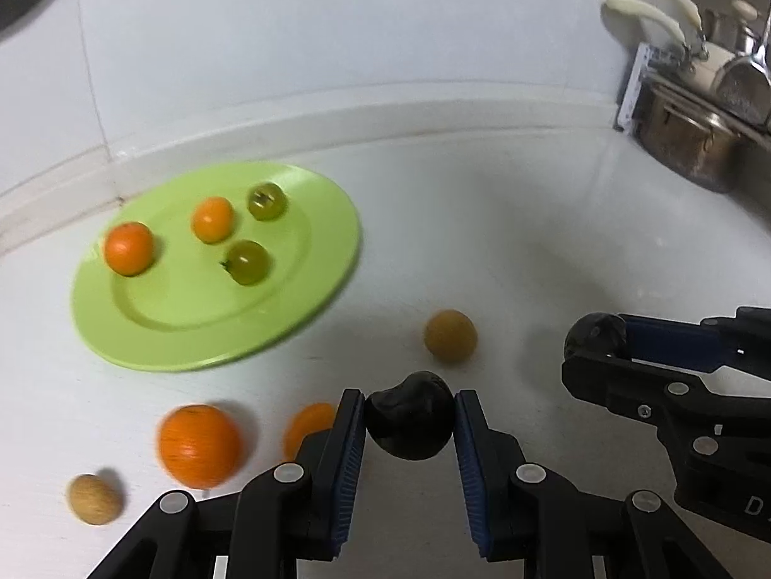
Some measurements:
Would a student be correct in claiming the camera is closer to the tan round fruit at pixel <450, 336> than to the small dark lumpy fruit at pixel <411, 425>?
no
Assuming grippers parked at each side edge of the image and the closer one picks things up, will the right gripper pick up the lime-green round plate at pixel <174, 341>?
no
